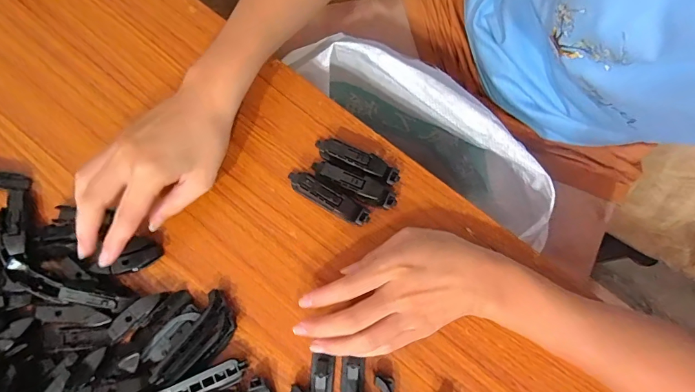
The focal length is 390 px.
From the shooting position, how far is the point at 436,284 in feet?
0.911

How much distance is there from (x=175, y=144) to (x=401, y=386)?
0.814 feet

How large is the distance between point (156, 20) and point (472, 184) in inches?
16.33

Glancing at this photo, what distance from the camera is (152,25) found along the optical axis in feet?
1.202

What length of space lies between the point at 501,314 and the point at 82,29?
0.443 metres

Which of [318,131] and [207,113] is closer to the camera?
[207,113]

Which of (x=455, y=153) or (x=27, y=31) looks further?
(x=455, y=153)

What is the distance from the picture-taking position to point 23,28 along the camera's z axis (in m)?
0.369

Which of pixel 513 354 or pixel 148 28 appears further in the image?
pixel 148 28

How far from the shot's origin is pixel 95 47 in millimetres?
362

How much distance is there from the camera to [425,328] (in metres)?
0.284

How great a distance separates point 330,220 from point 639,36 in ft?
0.819

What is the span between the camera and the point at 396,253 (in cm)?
28.4

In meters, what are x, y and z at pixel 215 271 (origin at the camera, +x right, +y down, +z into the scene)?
(-0.109, 0.062, 0.322)

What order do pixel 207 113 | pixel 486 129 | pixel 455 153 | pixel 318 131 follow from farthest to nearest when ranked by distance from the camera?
pixel 455 153 → pixel 486 129 → pixel 318 131 → pixel 207 113

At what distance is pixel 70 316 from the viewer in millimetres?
298

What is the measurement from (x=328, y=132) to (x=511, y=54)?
258 millimetres

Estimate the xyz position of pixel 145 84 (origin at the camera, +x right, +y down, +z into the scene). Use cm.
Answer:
(-18.3, -10.1, 35.4)

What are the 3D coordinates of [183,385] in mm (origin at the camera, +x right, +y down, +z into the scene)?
(-121, 141, 289)

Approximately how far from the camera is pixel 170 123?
10.95 inches

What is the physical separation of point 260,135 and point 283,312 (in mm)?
153

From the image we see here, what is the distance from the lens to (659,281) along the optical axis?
3.123ft

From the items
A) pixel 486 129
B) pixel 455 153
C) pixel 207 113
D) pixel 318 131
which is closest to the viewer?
pixel 207 113
